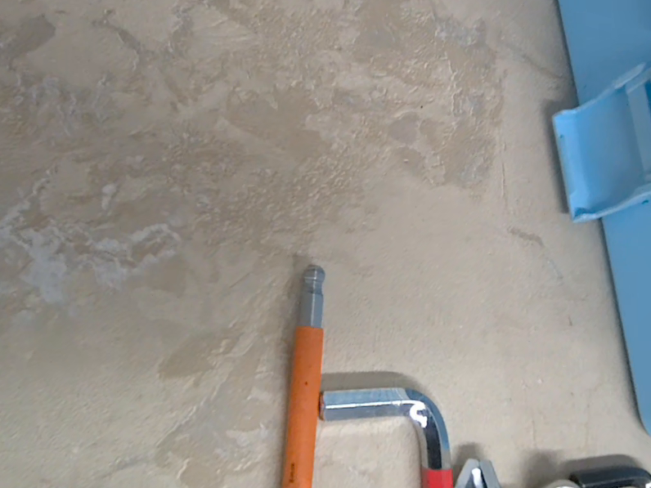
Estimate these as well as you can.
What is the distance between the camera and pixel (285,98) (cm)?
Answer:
22.8 cm
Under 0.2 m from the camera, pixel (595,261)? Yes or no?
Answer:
No
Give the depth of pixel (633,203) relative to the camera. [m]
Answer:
0.217 m
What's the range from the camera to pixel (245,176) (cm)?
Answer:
21.8 cm
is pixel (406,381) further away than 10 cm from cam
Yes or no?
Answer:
Yes
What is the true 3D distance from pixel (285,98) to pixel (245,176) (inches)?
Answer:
1.4 in
